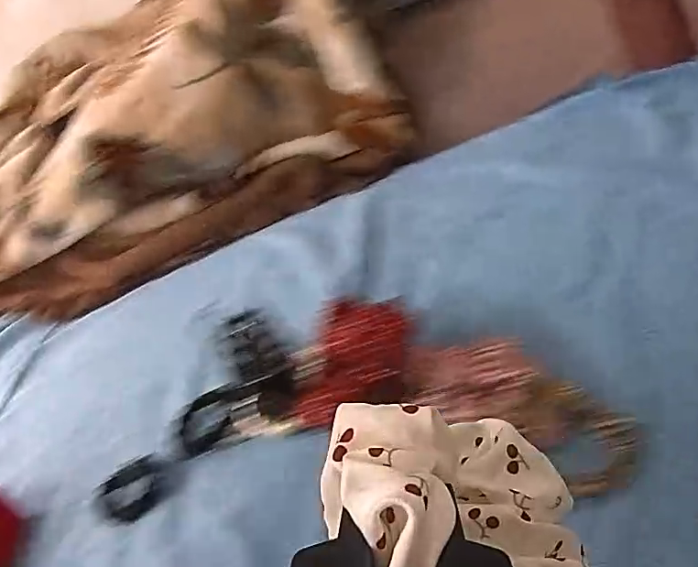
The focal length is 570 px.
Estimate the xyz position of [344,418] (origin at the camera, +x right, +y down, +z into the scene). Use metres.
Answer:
(-0.001, 0.034, 0.139)

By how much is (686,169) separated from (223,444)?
14.62 inches

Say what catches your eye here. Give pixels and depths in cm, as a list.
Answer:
- white cherry-print scrunchie [475, 481]: 11.2 cm

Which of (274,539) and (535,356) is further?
(535,356)

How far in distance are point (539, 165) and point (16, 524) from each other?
518 mm

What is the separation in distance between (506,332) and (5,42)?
3.357 ft

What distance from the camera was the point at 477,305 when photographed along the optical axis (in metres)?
0.336

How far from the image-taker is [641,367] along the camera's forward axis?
0.787 feet

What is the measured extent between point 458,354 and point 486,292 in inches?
3.25

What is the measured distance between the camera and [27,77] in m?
0.800

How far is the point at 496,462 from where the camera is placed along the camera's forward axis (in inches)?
4.49

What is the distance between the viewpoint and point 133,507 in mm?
320

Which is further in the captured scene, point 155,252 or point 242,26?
point 155,252

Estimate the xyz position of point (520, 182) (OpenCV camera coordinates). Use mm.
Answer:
(136, -83, 433)

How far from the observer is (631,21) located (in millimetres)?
514

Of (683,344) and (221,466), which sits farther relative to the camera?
(221,466)

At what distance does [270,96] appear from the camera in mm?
555

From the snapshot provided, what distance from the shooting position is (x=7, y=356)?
2.196ft
